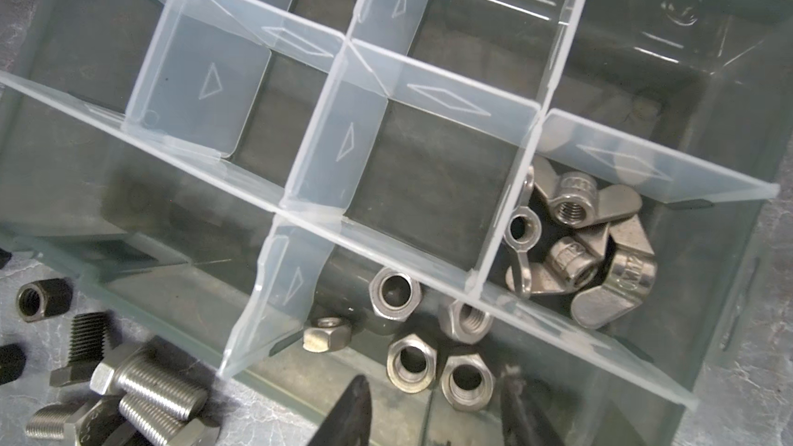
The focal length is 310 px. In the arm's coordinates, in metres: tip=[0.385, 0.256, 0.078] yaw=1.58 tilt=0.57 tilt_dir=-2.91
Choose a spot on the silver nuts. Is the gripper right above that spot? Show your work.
Silver nuts: at (413, 361)
Spot straight below the gripper: (449, 336)
Gap right in the picture ≈ -0.017 m
Gap up in the picture ≈ -0.011 m
Picture right, in the arm's axes = (cos(yaw), sin(yaw)) = (cos(1.58), sin(1.58)) = (-0.009, 1.000)
Picture up, in the arm's axes = (-sin(yaw), cos(yaw)) = (-1.000, -0.009)
Move = gap right × picture right + gap up × picture up = -0.017 × (-0.009, 1.000) + (-0.011) × (-1.000, -0.009) = (0.011, -0.017) m
New position = tip + move = (0.385, 0.256) + (0.011, -0.017) = (0.396, 0.239) m
Length of the move = √(0.011² + (-0.017)²) = 0.02025 m
Lined up (within 0.02 m)? 0.02025 ≥ 0.02, so no
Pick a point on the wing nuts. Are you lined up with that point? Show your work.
Wing nuts: at (580, 246)
Spot straight below the gripper: (449, 336)
Gap right in the picture ≈ 0.059 m
Gap up in the picture ≈ 0.043 m
Picture right, in the arm's axes = (cos(yaw), sin(yaw)) = (cos(1.58), sin(1.58)) = (-0.009, 1.000)
Picture up, in the arm's axes = (-sin(yaw), cos(yaw)) = (-1.000, -0.009)
Move = gap right × picture right + gap up × picture up = 0.059 × (-0.009, 1.000) + 0.043 × (-1.000, -0.009) = (-0.044, 0.059) m
New position = tip + move = (0.385, 0.256) + (-0.044, 0.059) = (0.341, 0.315) m
Length of the move = √((-0.044)² + 0.059²) = 0.074 m
Lined up (within 0.02 m)? 0.074 ≥ 0.02, so no
